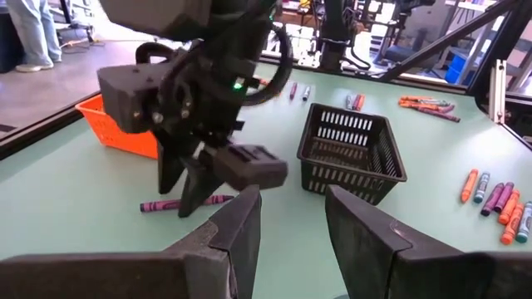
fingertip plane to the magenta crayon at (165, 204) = 16.9 cm
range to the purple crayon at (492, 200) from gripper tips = 38.9 cm
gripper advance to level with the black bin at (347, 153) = 30.2 cm
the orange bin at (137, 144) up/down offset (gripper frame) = Down by 5.9 cm
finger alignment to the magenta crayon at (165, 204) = Left by 12.8 cm and down by 10.6 cm
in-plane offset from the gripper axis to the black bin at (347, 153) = Right by 11.3 cm and down by 9.3 cm
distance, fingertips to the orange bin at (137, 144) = 31.5 cm
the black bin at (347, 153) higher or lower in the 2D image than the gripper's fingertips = Higher
